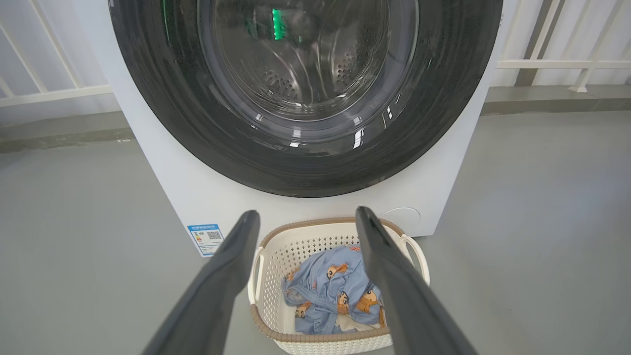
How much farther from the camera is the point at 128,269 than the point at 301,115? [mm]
Approximately 160mm.

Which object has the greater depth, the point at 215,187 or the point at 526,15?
The point at 526,15, I'd say.

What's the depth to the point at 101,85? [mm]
Roughly 1045mm from the viewpoint.

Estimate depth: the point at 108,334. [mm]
Close to 467mm.

